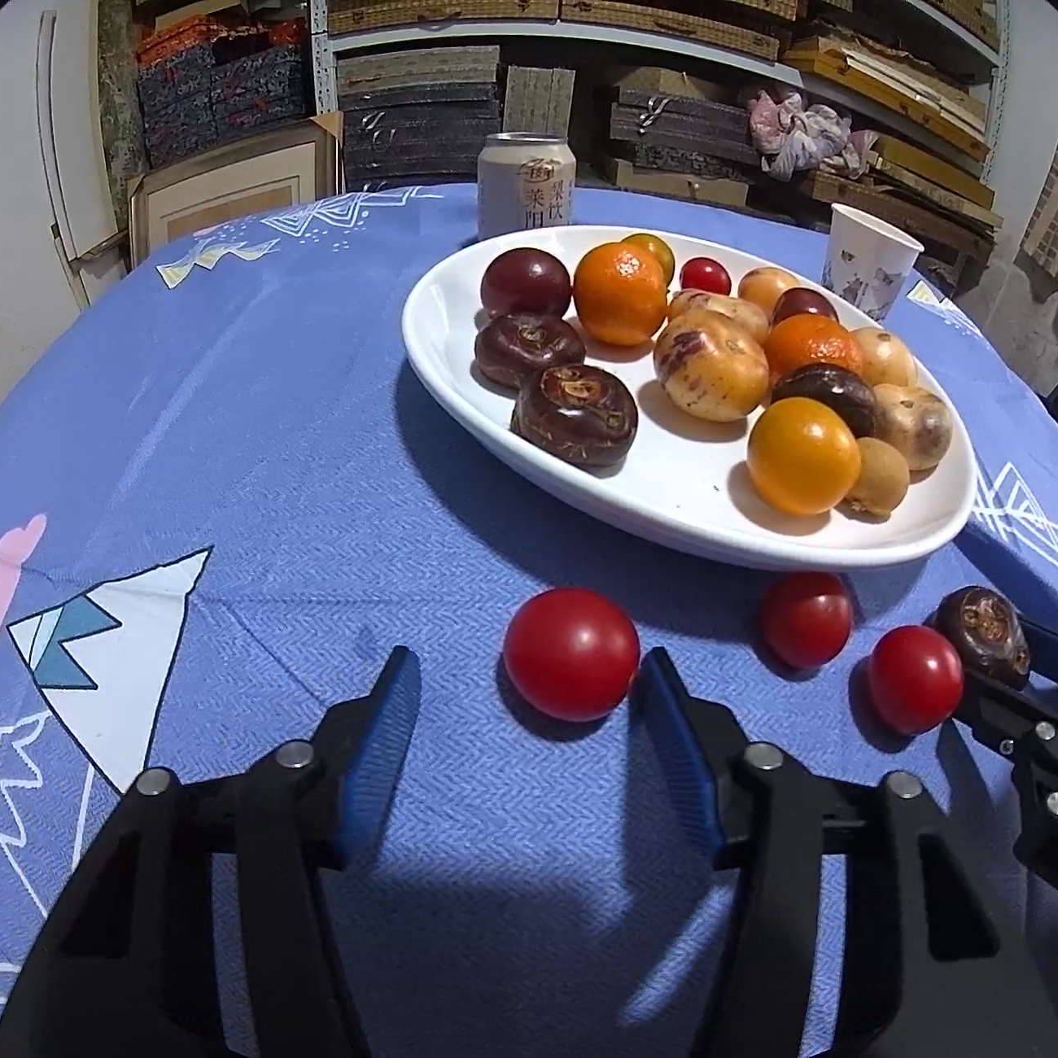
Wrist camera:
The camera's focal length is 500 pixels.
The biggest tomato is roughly 3.0 centimetres across.
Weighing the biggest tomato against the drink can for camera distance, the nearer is the biggest tomato.
